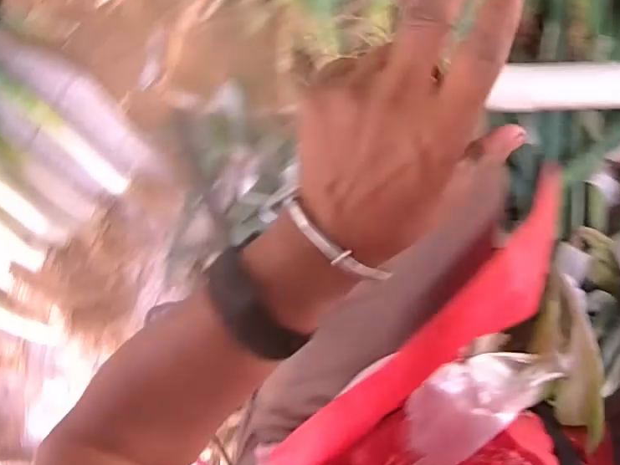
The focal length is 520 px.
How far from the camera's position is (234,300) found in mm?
250

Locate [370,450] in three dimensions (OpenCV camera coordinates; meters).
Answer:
(0.048, 0.165, 0.365)

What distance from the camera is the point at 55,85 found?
910mm

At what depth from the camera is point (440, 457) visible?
340 millimetres

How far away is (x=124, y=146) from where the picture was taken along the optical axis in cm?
86.6

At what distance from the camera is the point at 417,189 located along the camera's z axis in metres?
0.232

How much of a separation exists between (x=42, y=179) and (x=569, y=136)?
89.4 cm

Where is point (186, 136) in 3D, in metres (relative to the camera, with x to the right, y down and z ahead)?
(-0.220, -0.172, 0.894)

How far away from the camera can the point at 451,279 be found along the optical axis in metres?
0.406

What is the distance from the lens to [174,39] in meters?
0.869

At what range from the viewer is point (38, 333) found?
0.803m

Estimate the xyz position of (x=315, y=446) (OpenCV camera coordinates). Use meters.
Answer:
(0.006, 0.164, 0.372)

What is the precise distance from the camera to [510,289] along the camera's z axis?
37.3cm
